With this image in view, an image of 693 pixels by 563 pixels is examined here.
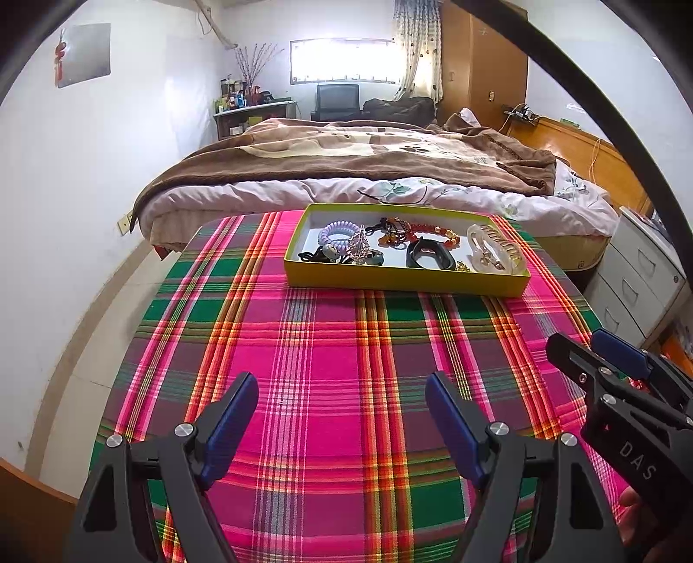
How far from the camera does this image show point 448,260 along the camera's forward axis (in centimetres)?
29.0

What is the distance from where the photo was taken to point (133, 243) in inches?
45.55

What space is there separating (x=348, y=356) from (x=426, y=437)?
93mm

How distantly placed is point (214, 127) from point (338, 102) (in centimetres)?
122.9

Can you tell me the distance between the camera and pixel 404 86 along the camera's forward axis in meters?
1.936

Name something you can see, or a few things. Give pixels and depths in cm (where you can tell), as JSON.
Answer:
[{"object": "red bead bracelet", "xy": [438, 230]}, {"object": "black band", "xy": [429, 259]}, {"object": "plaid cloth", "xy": [338, 347], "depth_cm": 22.9}, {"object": "yellow tray", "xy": [403, 285], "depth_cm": 27.1}, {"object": "bed", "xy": [368, 173], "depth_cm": 70.1}, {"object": "purple coil hair tie", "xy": [336, 232]}]

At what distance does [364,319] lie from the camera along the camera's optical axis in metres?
0.252

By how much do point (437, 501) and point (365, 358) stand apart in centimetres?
13.0

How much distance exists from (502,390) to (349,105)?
9.179ft

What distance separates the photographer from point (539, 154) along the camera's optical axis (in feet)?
3.151

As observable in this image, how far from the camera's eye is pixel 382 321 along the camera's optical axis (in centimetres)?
25.0

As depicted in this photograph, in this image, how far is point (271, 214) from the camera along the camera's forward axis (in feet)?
1.371

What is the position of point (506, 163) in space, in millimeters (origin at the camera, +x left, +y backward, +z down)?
(-804, -998, -690)

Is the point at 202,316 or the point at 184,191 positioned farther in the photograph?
the point at 184,191

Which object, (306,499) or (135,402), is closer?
(306,499)

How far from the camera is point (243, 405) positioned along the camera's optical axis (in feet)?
0.295

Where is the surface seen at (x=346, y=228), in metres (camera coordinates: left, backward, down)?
(-0.004, -0.346, -0.100)

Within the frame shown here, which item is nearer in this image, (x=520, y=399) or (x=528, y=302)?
(x=520, y=399)
